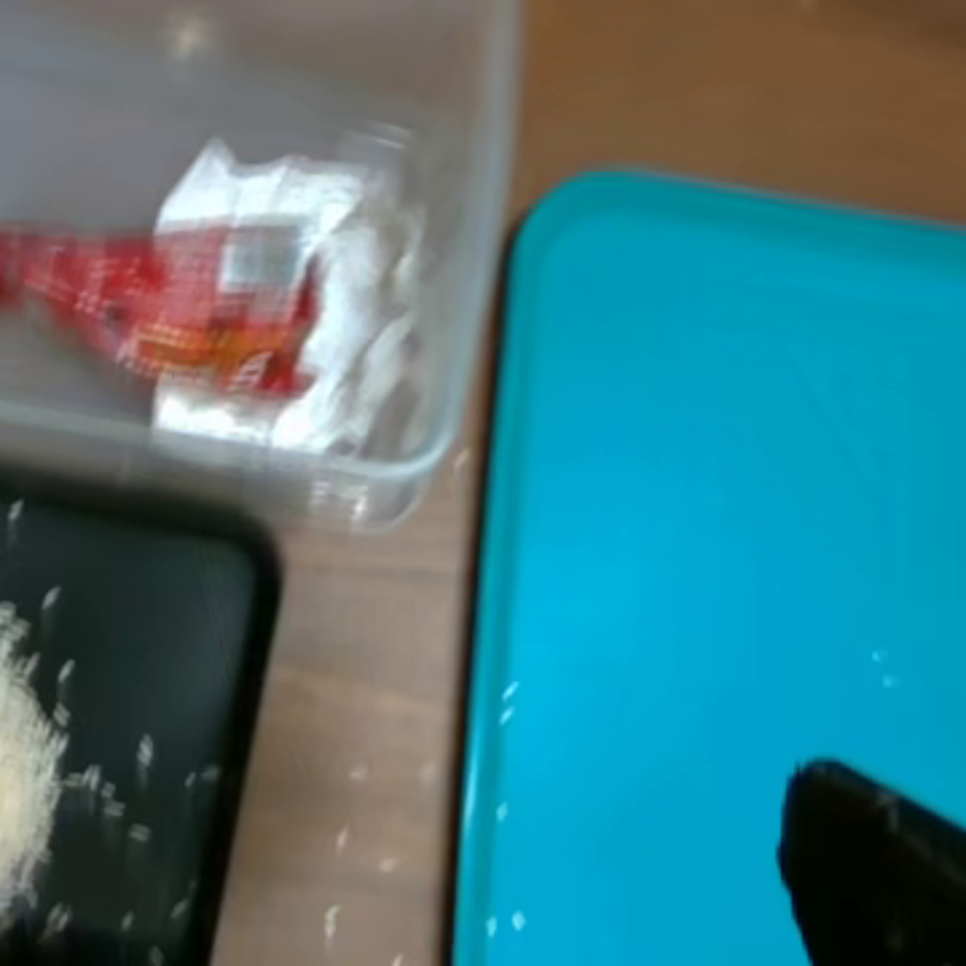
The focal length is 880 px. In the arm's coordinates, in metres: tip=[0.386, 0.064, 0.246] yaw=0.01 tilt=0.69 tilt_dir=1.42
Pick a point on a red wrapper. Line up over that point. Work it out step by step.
Red wrapper: at (191, 304)
Spot straight below the gripper: (280, 714)
Error right in the image ≈ -0.040 m
Error up in the image ≈ 0.144 m
Image right, in the arm's axes = (cos(yaw), sin(yaw)) = (cos(0.01), sin(0.01)) = (1.000, 0.010)
Image up, in the arm's axes = (-sin(yaw), cos(yaw)) = (-0.010, 1.000)
Move = error right * image right + error up * image up = -0.040 * (1.000, 0.010) + 0.144 * (-0.010, 1.000) = (-0.041, 0.144) m
Target = tip + move = (0.386, 0.064) + (-0.041, 0.144) = (0.345, 0.208) m
Distance to move = sqrt((-0.041)^2 + 0.144^2) = 0.150 m
Lined up before the move (within 0.02 m)? 0.150 >= 0.02, so no
